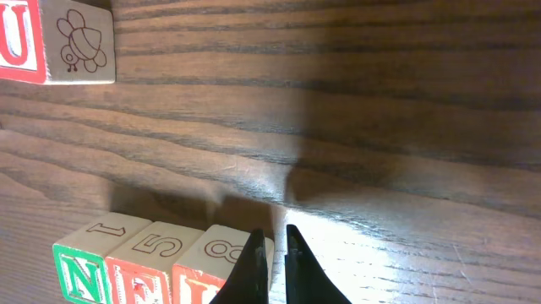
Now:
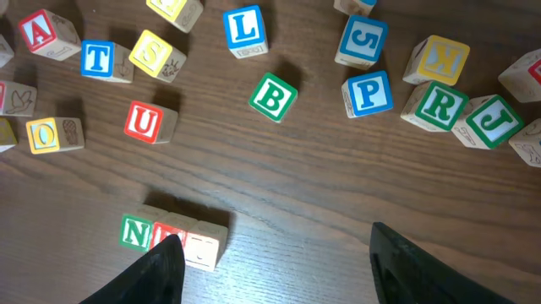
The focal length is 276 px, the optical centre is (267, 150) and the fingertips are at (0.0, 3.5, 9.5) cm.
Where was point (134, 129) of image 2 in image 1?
[5, 61]
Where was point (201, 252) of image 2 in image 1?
out of view
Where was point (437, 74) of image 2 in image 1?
out of view
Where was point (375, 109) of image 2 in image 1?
out of view
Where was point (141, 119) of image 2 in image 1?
[6, 30]
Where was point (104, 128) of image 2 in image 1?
[11, 86]
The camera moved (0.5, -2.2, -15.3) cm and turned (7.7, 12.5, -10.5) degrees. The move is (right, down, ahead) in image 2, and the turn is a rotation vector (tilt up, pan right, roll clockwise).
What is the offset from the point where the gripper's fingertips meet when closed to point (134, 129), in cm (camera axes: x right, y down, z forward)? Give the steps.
In image 1: (5, 61)
Lens distortion: small
Corrected for the turn = (5, 61) rotated by (-7.7, -12.5, 10.5) degrees = (-96, 21)
Shift in x = -96 - 134 = -230 px
Pixels from centre = -96 - 267 = -363 px
Depth = (focal length * move right - pixels from centre * move ahead) / shift = (276 * 0.5 - (-363) * (-15.3)) / (-230) = (138 - 5553.9) / (-230) = -5415.9 / (-230) = 23.5 cm
Right of the camera = (x - centre x) * depth / focal length = (134 - 267) * 23.5 / 276 = -11.3 cm
Down from the camera = (y - centre y) * depth / focal length = (129 - 150) * 23.5 / 276 = -1.8 cm
From the fingertips = (right, down, depth) - fingertips = (-11.3, -1.8, 23.5) - (0.0, 3.5, 9.5) = (-11.3, -5.3, 14.0) cm
Would closing now pinch that exact spot? no
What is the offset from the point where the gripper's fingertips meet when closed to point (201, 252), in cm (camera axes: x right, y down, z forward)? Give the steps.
In image 1: out of view, so can't triangulate
Estimated depth ~ 23.6 cm
Right of the camera = (x - centre x) * depth / focal length = (201 - 267) * 23.6 / 276 = -5.6 cm
Down from the camera = (y - centre y) * depth / focal length = (252 - 150) * 23.6 / 276 = 8.7 cm
From the fingertips = (right, down, depth) - fingertips = (-5.6, 8.7, 23.6) - (0.0, 3.5, 9.5) = (-5.6, 5.2, 14.1) cm
Would closing now pinch that exact spot? no
